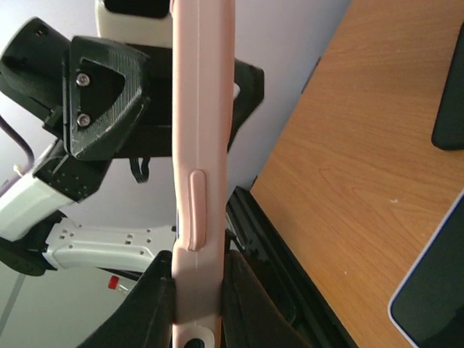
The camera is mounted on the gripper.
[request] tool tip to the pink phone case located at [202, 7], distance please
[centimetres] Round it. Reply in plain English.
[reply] Around 7 centimeters, I'd say.
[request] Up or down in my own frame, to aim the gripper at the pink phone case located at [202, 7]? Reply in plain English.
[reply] The gripper should go up.
